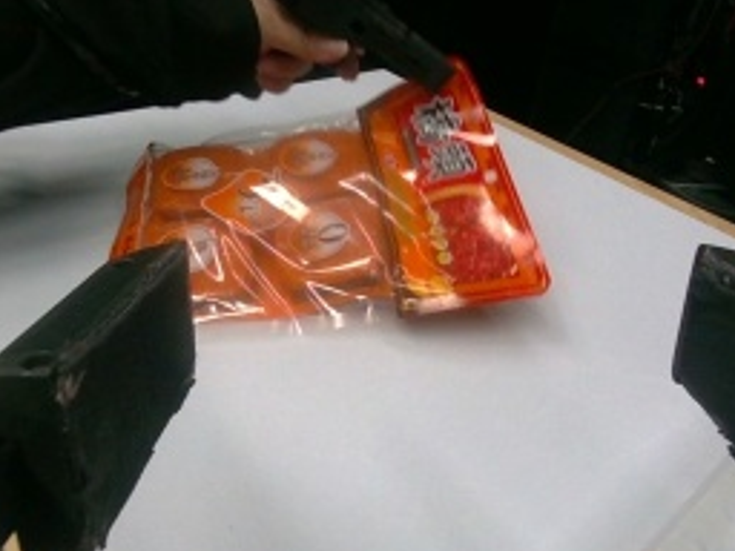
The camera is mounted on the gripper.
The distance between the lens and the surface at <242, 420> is 30.4 cm.
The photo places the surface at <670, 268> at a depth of 44.8 cm.
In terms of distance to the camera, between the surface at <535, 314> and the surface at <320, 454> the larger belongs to the surface at <535, 314>.
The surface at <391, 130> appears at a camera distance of 41.1 cm.
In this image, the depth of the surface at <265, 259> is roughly 38.1 cm.
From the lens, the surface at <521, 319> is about 38.5 cm away.
